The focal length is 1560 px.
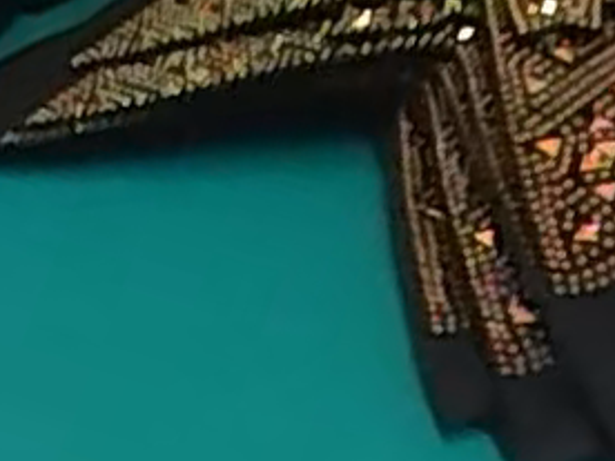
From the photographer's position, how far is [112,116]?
408 millimetres

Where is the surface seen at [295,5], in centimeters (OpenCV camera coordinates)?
(-0.3, -5.9, 41.0)

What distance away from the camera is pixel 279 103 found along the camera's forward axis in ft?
1.31

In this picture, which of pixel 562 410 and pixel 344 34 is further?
pixel 344 34

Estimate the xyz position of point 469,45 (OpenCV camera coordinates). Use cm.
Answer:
(4.1, -4.6, 39.0)

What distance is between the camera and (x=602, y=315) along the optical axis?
31.7 cm

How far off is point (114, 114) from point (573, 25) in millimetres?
120

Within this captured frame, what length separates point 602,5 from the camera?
15.00 inches

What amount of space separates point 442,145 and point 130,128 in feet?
0.28

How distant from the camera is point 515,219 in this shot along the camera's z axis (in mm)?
342

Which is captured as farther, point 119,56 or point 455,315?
point 119,56

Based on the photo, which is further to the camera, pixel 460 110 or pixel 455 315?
pixel 460 110

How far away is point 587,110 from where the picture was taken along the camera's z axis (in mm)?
356

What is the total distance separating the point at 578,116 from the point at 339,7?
8.1 centimetres

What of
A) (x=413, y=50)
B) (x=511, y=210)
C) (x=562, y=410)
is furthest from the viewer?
(x=413, y=50)

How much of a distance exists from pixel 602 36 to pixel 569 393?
4.08 inches

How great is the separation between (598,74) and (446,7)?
1.92 inches

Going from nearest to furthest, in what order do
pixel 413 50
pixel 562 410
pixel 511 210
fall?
pixel 562 410, pixel 511 210, pixel 413 50

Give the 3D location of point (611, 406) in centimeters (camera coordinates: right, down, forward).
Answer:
(5.9, 3.4, 29.9)

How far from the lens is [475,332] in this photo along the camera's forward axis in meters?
0.33

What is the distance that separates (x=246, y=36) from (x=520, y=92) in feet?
0.27

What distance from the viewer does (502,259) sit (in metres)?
0.34

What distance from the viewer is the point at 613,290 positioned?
0.32 m
